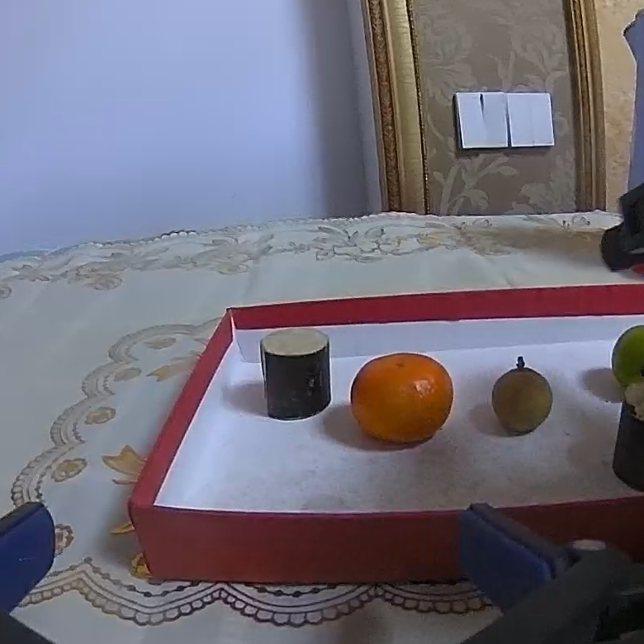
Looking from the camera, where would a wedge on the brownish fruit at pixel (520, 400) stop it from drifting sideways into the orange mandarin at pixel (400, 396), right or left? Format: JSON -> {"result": "left"}
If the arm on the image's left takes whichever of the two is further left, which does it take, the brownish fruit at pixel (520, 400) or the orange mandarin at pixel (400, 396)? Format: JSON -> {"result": "the orange mandarin"}
